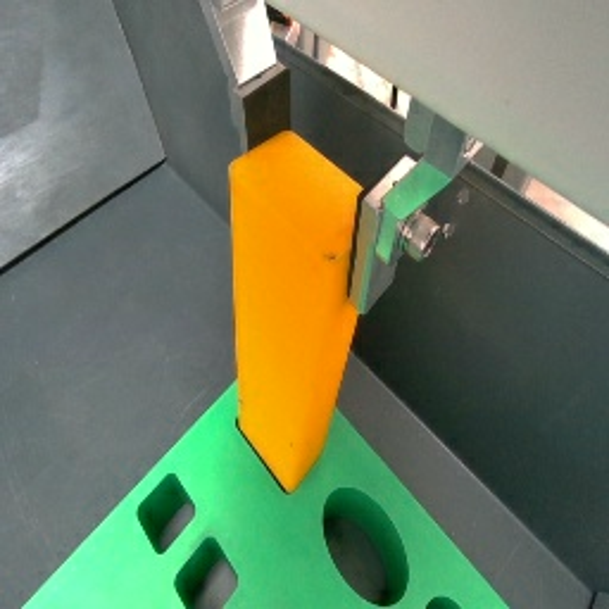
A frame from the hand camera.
Of the two, the surface at (44, 172) and the surface at (588, 179), which one is farther back? Answer in a sentence.
Answer:
The surface at (44, 172) is further.
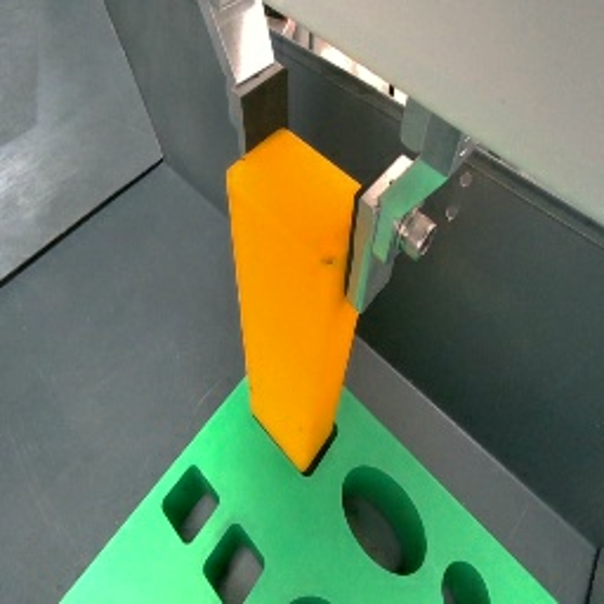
Of the two, the surface at (303, 83) and the surface at (197, 579), which one is farther back? Answer in a sentence.
Answer:
The surface at (303, 83) is further.
